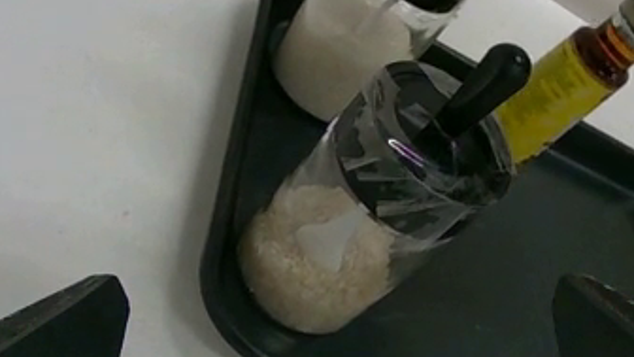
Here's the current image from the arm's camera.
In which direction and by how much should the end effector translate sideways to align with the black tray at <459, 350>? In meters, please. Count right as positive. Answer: +0.053
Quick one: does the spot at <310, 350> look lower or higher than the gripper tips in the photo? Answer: Lower.
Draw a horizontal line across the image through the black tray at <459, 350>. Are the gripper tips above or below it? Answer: Above.
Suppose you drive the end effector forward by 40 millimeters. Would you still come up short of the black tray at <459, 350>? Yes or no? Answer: Yes.
